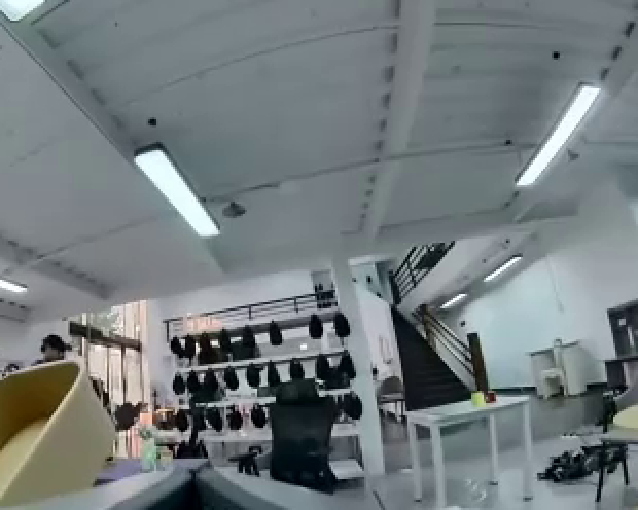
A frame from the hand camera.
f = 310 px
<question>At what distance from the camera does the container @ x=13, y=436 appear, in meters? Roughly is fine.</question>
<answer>0.11</answer>
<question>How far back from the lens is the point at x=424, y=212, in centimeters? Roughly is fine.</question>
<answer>424</answer>
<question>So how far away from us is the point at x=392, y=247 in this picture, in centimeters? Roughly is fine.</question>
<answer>432</answer>
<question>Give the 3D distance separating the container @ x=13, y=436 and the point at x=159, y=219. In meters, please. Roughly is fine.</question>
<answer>3.11</answer>
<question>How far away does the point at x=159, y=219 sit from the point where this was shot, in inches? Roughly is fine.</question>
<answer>113</answer>
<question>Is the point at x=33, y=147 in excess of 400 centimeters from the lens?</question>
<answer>no</answer>
